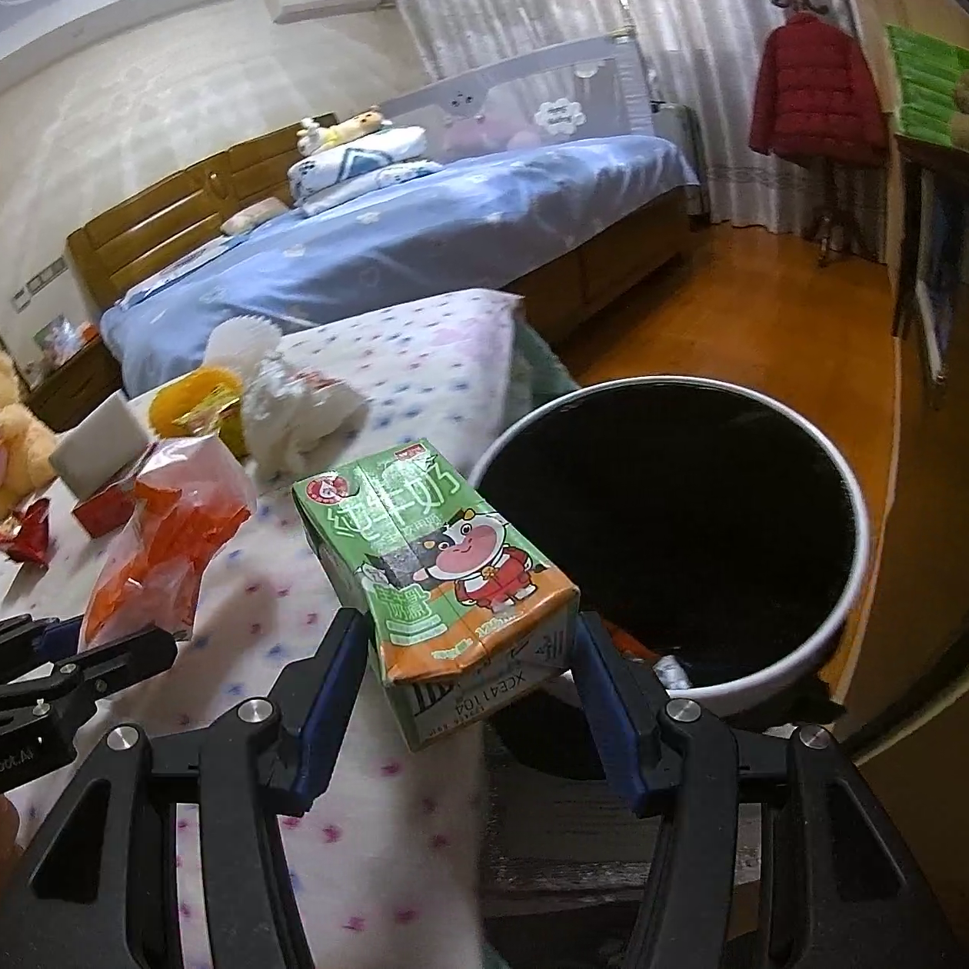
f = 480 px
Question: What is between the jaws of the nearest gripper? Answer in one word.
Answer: Carton

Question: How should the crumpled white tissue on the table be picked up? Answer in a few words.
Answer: Pinch it gently without tearing it.

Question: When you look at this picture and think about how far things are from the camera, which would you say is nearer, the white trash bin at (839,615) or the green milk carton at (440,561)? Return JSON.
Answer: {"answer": "green milk carton"}

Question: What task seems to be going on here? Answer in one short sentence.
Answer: Trash is being cleared off a table into a bin.

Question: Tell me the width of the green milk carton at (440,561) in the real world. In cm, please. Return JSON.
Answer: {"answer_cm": 4.0}

